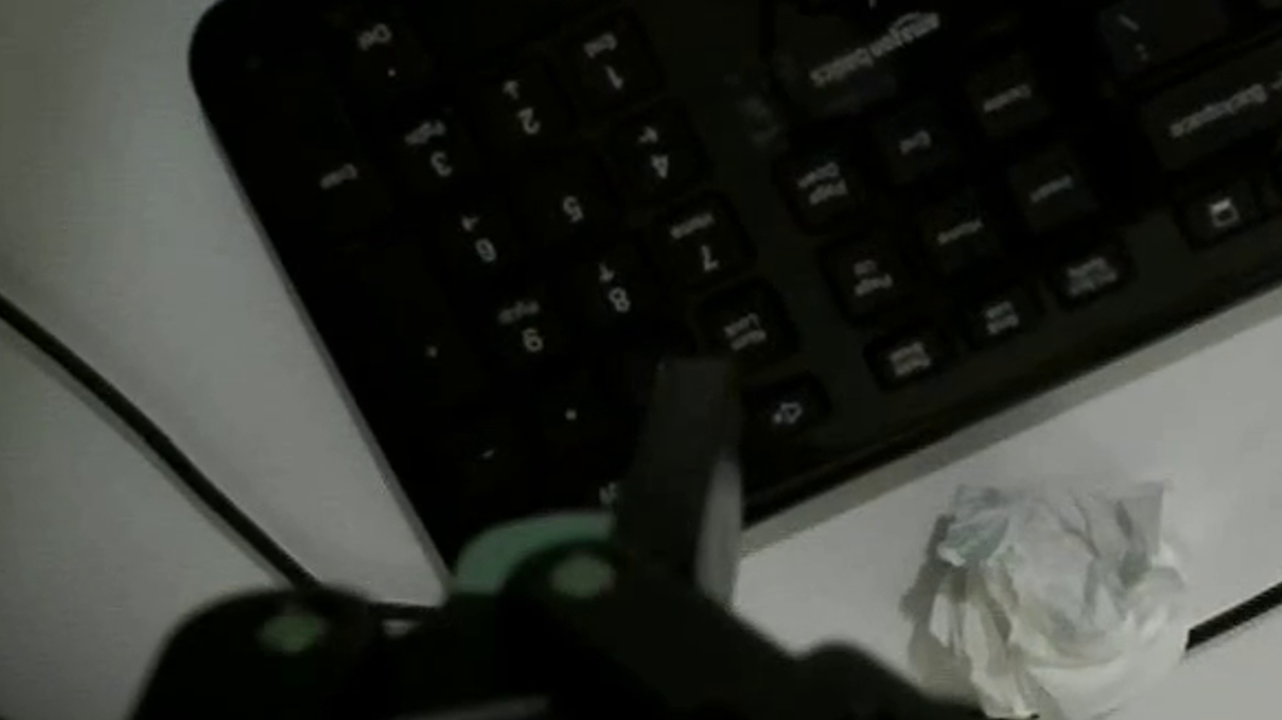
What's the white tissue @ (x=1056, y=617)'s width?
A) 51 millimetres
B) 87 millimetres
A
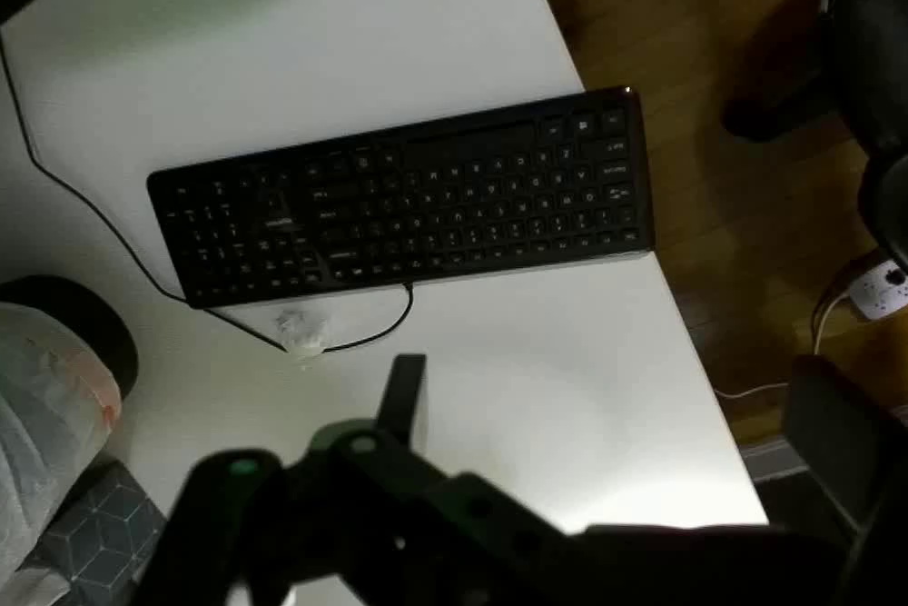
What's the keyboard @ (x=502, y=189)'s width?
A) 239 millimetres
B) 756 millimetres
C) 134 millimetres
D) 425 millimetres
C
